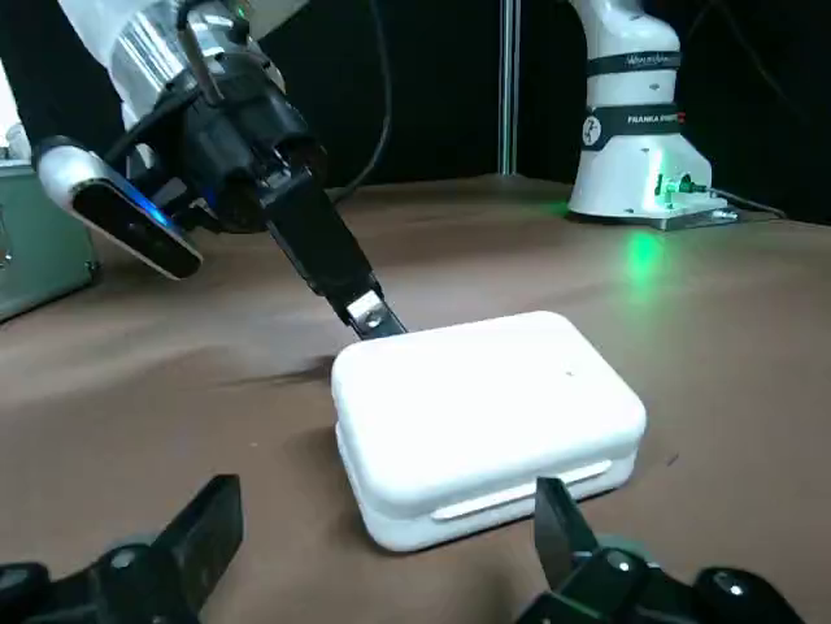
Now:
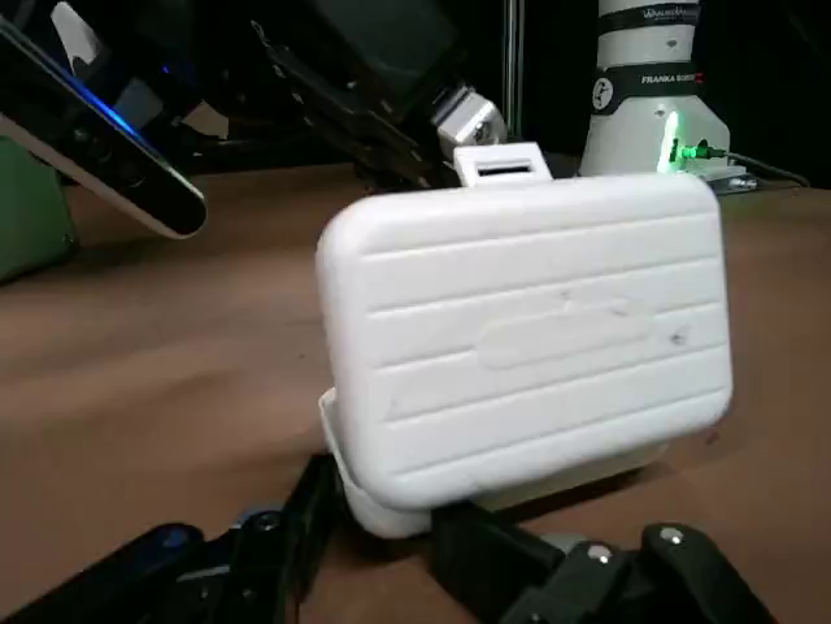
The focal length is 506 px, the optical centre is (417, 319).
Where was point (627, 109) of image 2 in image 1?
[614, 146]
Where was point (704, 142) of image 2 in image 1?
[687, 177]
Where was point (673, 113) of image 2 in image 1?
[657, 151]
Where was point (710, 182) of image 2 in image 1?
[693, 215]
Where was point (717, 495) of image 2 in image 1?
[671, 506]
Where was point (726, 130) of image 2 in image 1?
[708, 166]
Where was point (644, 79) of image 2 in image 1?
[630, 119]
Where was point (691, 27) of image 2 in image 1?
[672, 72]
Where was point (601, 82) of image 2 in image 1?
[590, 120]
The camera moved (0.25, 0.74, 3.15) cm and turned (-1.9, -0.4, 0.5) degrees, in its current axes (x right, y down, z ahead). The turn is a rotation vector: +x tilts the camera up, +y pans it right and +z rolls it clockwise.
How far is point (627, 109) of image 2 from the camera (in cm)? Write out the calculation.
Same point in image 1: (614, 146)
Lens distortion: small
With the camera's turn undone = (614, 146) rotated by (1.9, 0.4, -0.5) degrees = (619, 125)
Disparity in y = 125 − 109 = 16 px
Pixels from centre = 125 − 319 = -194 px
Depth = (focal length × move down − pixels from centre × move ahead) ÷ disparity = (506 × 0.74 − (-194) × 3.15) ÷ 16 = (374.44 − (-611.1)) ÷ 16 = 985.54 ÷ 16 = 61.6 cm
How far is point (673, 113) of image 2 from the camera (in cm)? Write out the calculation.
Same point in image 1: (657, 151)
Lens distortion: small
With the camera's turn undone = (657, 151) rotated by (1.9, 0.4, -0.5) degrees = (663, 129)
Disparity in y = 129 − 113 = 16 px
Pixels from centre = 129 − 319 = -190 px
Depth = (focal length × move down − pixels from centre × move ahead) ÷ disparity = (506 × 0.74 − (-190) × 3.15) ÷ 16 = (374.44 − (-598.5)) ÷ 16 = 972.94 ÷ 16 = 60.8 cm
